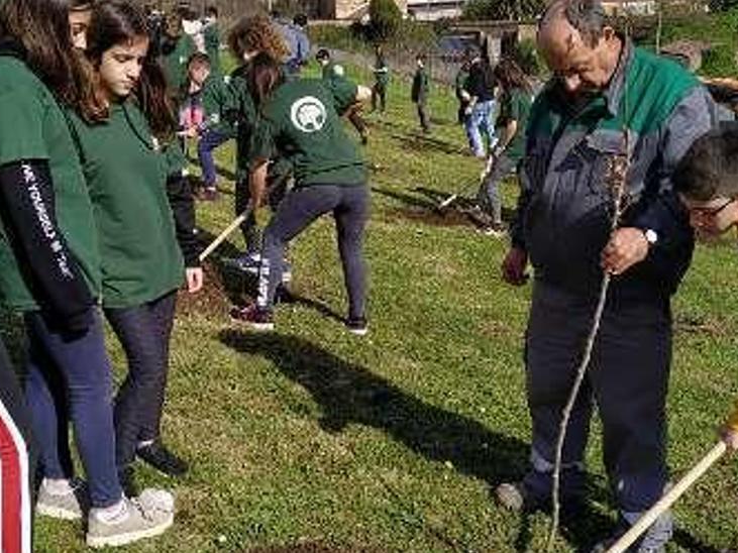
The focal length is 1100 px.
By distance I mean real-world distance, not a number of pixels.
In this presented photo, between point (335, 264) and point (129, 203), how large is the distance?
587cm

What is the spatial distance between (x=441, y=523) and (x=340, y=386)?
181cm

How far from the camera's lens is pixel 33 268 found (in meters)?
3.37

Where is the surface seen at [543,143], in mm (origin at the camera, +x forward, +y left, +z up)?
(4601, -727, 553)

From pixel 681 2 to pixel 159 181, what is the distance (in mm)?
63145

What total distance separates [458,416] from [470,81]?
1439 centimetres

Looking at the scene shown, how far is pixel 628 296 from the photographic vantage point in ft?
14.5

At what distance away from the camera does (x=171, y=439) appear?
565 cm

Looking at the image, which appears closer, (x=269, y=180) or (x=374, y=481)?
(x=374, y=481)

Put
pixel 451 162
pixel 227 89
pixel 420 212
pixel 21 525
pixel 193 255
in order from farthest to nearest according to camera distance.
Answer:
pixel 451 162 → pixel 420 212 → pixel 227 89 → pixel 193 255 → pixel 21 525

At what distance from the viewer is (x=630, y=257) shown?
13.0ft

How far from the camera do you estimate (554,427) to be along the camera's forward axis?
508cm

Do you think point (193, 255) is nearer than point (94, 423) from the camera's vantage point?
No

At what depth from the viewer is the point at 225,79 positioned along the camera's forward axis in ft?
39.0

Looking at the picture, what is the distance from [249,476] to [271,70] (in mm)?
2823

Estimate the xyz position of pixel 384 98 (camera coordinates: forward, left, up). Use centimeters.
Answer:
(2799, -38, 455)

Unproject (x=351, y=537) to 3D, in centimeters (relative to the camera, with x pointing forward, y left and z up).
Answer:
(489, 8, -117)

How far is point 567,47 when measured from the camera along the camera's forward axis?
165 inches

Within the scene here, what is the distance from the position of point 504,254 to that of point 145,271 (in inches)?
300

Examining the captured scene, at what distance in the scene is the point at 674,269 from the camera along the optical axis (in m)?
4.36

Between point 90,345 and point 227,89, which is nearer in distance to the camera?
point 90,345

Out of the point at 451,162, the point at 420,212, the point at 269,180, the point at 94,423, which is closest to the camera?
the point at 94,423

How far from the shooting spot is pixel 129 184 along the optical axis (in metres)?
4.04
